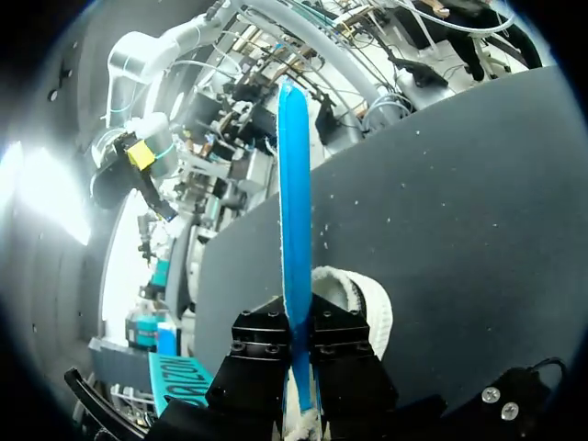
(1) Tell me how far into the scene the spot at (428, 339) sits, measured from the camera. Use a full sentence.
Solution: The camera sees the spot at (428, 339) at a depth of 4.0 inches.
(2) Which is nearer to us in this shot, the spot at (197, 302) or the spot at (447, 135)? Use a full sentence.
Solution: Checking the spot at (197, 302) against the spot at (447, 135), the one with less depth is the spot at (447, 135).
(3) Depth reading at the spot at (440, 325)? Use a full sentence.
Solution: From where the picture was taken, the spot at (440, 325) is about 3.9 inches away.
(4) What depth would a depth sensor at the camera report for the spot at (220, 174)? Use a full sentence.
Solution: The camera sees the spot at (220, 174) at a depth of 79.0 inches.
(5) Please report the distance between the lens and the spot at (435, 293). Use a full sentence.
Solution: Looking through the camera, the spot at (435, 293) is about 4.4 inches away.
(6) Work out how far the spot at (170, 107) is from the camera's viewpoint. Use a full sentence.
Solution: From the viewpoint of this photo, the spot at (170, 107) is 137.3 inches away.
